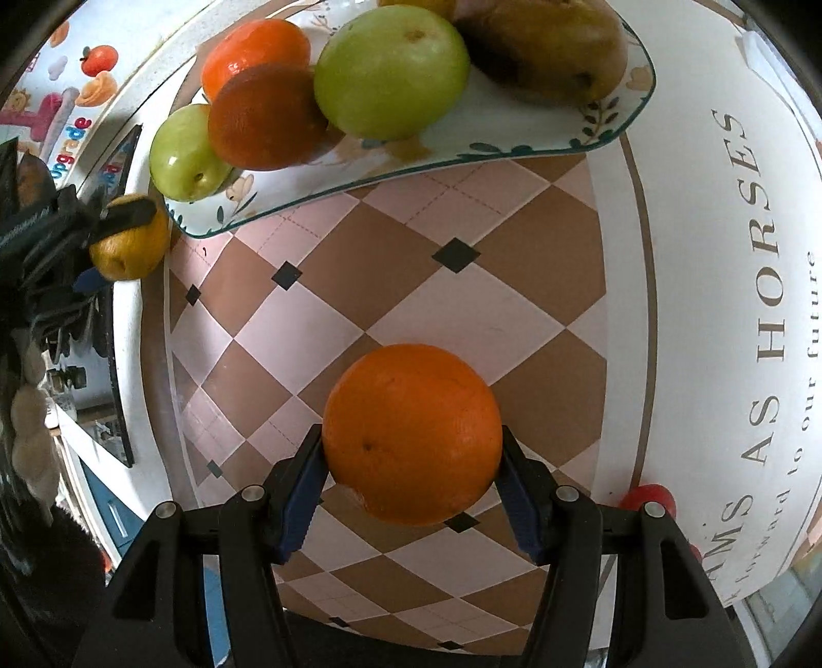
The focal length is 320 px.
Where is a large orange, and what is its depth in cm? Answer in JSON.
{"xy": [411, 434], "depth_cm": 8.3}
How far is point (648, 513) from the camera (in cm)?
5.8
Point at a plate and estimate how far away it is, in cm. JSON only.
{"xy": [606, 128], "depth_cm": 7.5}
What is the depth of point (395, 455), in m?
0.083
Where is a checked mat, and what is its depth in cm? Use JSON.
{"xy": [411, 287], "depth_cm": 13.0}
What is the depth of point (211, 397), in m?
0.172
